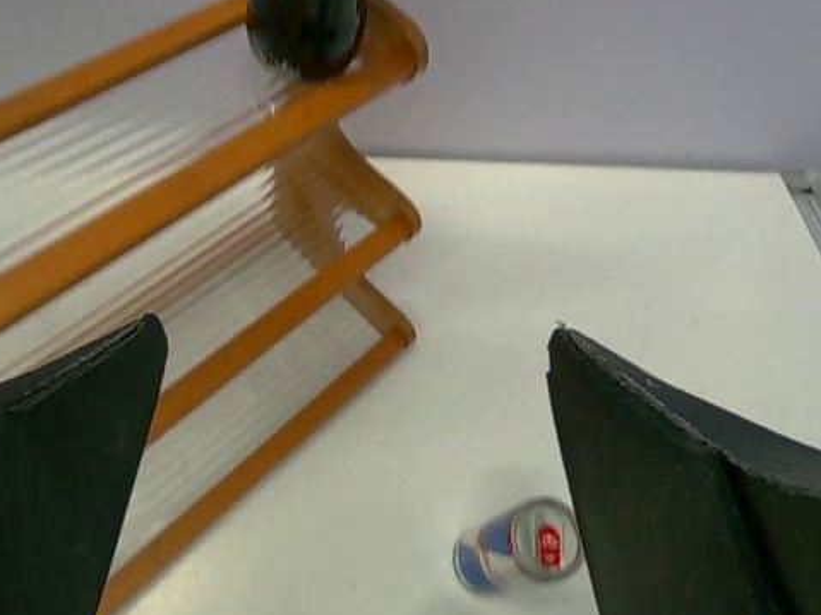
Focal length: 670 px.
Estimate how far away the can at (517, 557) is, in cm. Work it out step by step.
Actual span ≈ 4.9 cm
Edges: (508, 511), (523, 584)
Apparent span = √((523 - 508)² + (584 - 511)²) = 75 px
Distance from the camera = focal length × actual span / apparent span = 670 × 4.9 / 75 = 43.8 cm
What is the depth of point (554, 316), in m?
0.677
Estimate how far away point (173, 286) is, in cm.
60.3
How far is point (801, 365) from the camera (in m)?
0.710
